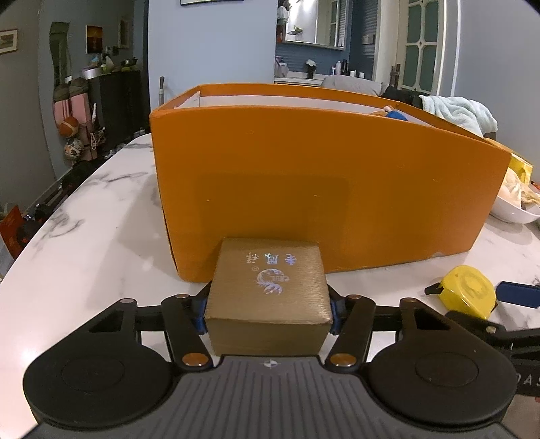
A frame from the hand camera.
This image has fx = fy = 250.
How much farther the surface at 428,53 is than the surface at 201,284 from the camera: 908 millimetres.
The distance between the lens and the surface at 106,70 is 2063 millimetres.
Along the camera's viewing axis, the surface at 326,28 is 2127 millimetres out.
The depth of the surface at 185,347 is 65 millimetres.
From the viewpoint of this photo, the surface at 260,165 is 125 millimetres away.
